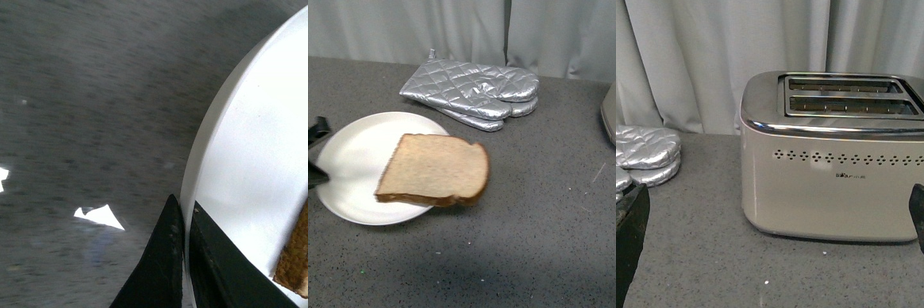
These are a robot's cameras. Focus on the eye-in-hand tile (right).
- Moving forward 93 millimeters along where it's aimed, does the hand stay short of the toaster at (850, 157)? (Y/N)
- Y
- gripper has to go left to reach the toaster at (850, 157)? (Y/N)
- N
